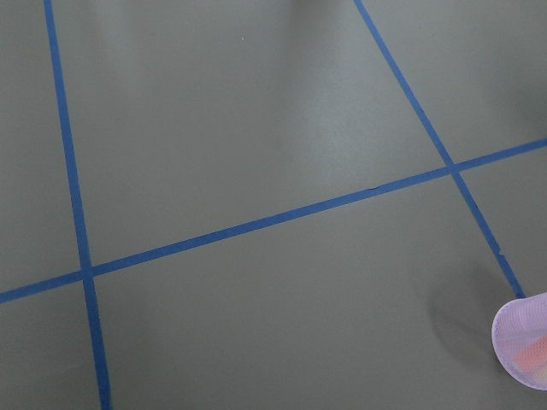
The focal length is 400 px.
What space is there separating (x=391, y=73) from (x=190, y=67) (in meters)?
0.251

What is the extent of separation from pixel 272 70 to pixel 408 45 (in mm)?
183

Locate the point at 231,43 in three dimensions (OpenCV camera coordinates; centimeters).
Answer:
(-5.4, -20.8, 50.4)

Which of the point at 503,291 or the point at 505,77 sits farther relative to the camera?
the point at 505,77

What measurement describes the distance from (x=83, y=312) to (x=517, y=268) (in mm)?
433

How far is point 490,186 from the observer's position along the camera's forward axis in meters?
0.442

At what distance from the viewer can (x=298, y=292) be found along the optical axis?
1.278ft

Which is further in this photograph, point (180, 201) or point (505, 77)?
point (505, 77)

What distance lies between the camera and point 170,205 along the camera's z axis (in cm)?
41.8

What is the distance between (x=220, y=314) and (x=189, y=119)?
0.738 feet

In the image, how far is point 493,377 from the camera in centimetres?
36.7

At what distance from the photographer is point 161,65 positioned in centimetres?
48.6

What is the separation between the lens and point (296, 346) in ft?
1.216

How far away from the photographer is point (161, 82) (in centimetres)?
47.7

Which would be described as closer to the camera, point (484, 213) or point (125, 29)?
point (484, 213)

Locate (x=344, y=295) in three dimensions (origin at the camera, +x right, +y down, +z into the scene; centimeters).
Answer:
(7.0, 8.7, 39.0)

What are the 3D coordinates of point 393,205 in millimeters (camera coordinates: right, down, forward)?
(130, -1, 429)

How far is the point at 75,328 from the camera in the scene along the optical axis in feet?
1.209

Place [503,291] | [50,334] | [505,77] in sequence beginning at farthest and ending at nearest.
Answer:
[505,77], [503,291], [50,334]

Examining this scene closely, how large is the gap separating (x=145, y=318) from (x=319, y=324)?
164 mm

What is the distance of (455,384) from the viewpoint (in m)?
0.363

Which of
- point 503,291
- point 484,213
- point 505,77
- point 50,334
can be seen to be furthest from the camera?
point 505,77

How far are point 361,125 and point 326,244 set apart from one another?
153 mm
